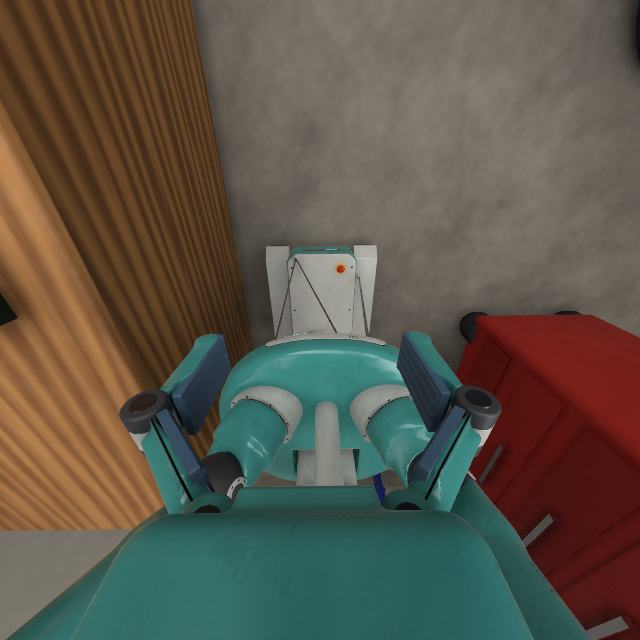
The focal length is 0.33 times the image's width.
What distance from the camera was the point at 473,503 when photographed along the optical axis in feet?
1.06

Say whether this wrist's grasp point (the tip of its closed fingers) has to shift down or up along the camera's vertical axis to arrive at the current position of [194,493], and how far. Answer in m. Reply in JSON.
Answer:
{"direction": "down", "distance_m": 0.032}

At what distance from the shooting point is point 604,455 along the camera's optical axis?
0.70 meters

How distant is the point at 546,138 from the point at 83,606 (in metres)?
1.74

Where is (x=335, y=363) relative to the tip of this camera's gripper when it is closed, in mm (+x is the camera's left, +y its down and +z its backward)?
(-36, 74, -364)

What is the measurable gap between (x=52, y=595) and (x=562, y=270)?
395.8cm

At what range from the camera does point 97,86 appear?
44.2 cm

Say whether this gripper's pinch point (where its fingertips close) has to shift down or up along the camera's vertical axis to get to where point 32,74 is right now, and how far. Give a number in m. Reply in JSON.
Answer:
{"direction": "up", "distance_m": 0.368}

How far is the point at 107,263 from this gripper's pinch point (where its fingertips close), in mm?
534

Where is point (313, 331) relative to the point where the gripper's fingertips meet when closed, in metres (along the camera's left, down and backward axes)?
(0.028, 0.039, -1.030)

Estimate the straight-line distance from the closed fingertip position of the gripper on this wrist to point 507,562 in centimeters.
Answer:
33.1

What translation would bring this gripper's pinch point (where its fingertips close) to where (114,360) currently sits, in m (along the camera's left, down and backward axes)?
(0.374, 0.057, -0.303)

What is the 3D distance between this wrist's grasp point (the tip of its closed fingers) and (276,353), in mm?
384

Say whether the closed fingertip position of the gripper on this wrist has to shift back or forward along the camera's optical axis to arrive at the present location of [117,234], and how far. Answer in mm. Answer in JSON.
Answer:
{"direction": "forward", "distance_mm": 347}

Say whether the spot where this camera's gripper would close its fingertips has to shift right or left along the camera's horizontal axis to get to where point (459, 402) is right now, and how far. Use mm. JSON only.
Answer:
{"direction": "right", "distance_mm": 54}

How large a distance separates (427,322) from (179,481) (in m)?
1.51

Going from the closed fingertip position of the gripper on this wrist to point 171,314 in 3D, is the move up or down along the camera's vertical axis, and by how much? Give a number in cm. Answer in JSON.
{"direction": "up", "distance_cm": 3.2}

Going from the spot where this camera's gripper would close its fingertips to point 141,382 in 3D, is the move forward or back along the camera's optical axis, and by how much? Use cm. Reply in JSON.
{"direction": "forward", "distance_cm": 35.4}

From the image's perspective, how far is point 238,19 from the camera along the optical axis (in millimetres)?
814

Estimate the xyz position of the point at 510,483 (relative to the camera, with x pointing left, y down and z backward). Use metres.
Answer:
(-0.849, 0.729, -1.064)
